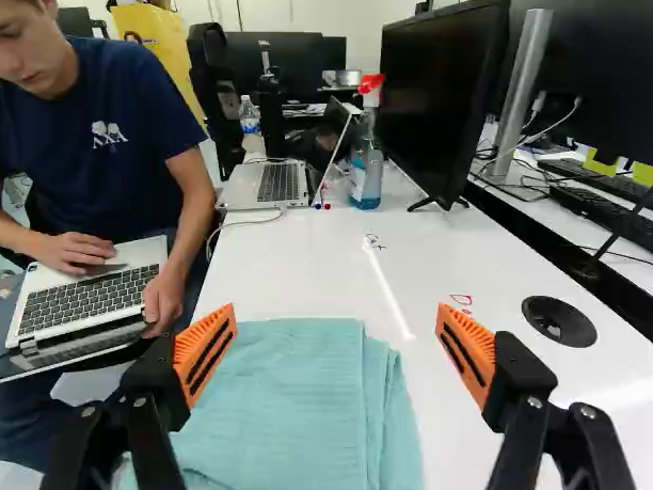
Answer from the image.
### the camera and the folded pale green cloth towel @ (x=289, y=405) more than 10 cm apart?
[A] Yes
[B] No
A

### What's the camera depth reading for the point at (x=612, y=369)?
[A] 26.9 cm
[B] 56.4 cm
A

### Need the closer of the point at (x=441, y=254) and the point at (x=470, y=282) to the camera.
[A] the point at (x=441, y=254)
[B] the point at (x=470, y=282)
B

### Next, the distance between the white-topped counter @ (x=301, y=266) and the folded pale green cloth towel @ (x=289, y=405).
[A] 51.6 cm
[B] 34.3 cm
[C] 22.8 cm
C

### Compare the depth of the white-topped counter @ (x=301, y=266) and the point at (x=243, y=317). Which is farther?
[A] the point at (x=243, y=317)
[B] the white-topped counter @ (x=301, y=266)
B

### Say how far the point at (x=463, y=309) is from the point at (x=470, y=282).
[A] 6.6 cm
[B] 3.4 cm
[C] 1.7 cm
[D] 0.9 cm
A

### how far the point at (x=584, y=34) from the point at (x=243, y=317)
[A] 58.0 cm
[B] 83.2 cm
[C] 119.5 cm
B

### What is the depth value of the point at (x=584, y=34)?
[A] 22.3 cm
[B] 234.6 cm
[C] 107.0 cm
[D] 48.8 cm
D

